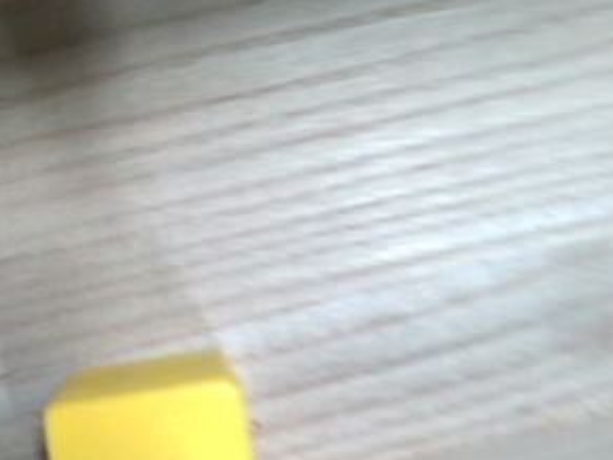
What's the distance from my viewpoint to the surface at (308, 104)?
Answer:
around 247mm
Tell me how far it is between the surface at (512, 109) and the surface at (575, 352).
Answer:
around 76mm
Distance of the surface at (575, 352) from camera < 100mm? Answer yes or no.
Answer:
no
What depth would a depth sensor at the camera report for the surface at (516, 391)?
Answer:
around 259mm
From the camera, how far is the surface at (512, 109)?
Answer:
around 258mm
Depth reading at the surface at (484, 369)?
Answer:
around 257mm
